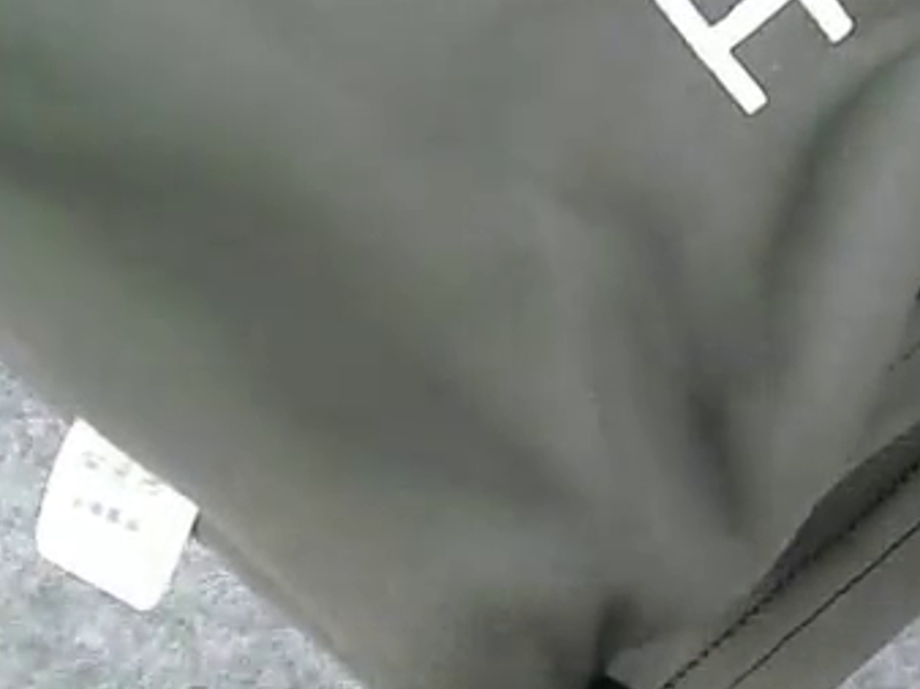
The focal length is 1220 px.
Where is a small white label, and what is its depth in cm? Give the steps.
Location: (110, 516)
Opposite edges: (49, 482), (180, 554)
Apparent size = sqrt((180 - 49)^2 + (554 - 482)^2) = 149 px
True size ≈ 2.1 cm
Depth = focal length * true size / apparent size = 1220 * 2.1 / 149 = 17.2 cm
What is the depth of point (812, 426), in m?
0.156
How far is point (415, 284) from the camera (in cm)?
14.7
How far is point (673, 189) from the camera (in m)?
0.150
